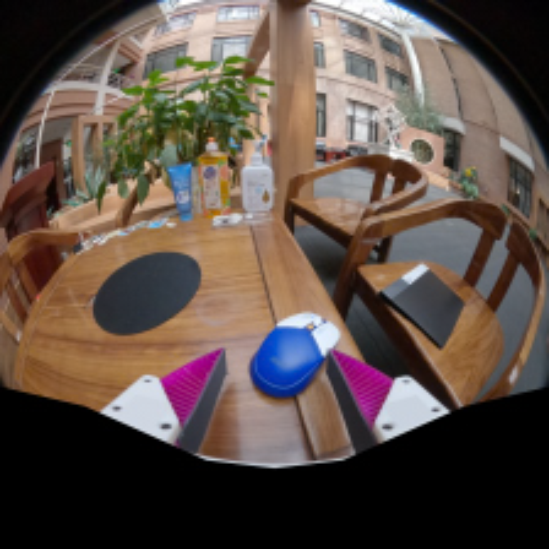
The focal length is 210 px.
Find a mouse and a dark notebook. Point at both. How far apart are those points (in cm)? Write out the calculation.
Mouse: pixel (287, 359), depth ≈ 17.9 cm
Dark notebook: pixel (420, 295), depth ≈ 50.9 cm
Difference across the image ≈ 40.5 cm
Depth difference = 50.9 − 17.9 = 33.0 cm
Straight-line distance = √(difference across the image² + depth difference²) = √(40.5² + 33.0²) = 52.2 cm
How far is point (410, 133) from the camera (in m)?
4.18
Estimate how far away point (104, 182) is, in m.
0.75
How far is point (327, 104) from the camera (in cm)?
516.5
